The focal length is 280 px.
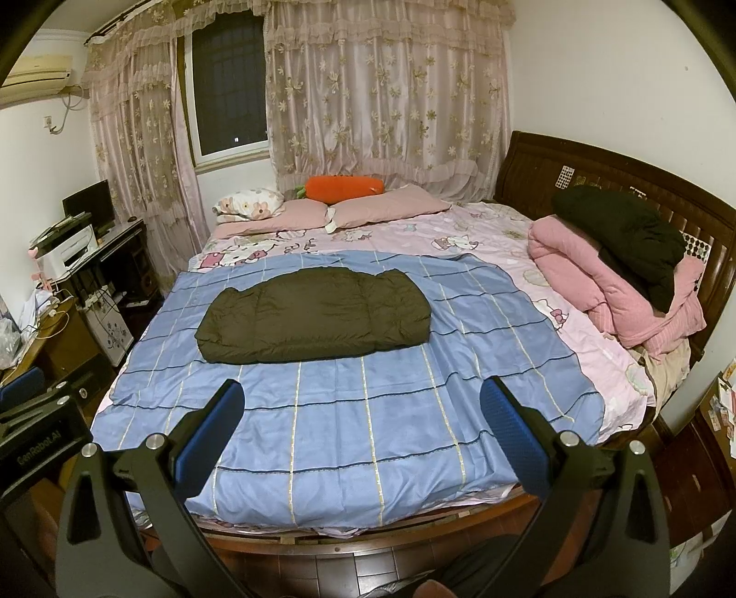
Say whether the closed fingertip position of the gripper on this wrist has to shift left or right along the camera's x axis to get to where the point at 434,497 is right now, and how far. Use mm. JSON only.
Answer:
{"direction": "right", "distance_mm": 122}

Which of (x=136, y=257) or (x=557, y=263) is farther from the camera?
(x=136, y=257)

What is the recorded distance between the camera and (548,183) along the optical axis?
4.427 feet

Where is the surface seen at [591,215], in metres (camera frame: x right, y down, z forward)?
(0.754, -0.280, 0.679)

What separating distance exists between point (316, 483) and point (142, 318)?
2.02 m

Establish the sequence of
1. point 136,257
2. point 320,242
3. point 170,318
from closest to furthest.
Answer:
point 170,318 < point 320,242 < point 136,257

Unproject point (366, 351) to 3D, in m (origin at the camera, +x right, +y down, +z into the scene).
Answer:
(0.006, 0.126, 0.687)

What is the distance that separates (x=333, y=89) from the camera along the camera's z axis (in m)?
1.38

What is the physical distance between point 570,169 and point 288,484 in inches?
71.93

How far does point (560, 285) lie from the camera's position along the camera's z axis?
32.71 inches

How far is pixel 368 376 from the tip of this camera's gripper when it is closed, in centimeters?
53.4

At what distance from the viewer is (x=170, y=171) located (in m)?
1.41

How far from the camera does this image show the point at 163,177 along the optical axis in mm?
1382

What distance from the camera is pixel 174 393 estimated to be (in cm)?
57.2

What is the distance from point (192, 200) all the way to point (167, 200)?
19.2 centimetres

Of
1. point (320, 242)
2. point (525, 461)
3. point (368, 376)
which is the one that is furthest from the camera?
point (320, 242)

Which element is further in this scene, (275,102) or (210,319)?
(275,102)

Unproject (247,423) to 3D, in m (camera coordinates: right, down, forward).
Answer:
(-0.251, 0.267, 0.532)

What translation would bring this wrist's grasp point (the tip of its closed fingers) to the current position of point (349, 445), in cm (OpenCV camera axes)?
(-2.9, 24.0, 35.7)

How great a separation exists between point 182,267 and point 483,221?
2048 millimetres

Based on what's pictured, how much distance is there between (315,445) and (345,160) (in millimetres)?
1668

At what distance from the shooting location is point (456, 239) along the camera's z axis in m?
1.25

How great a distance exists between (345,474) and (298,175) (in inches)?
67.08

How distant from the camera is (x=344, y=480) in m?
0.42

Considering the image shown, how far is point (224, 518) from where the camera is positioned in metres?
0.36

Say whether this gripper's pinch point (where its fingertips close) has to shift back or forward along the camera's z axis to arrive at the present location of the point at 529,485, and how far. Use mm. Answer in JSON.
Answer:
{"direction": "back", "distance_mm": 64}

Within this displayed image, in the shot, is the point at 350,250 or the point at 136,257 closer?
the point at 350,250
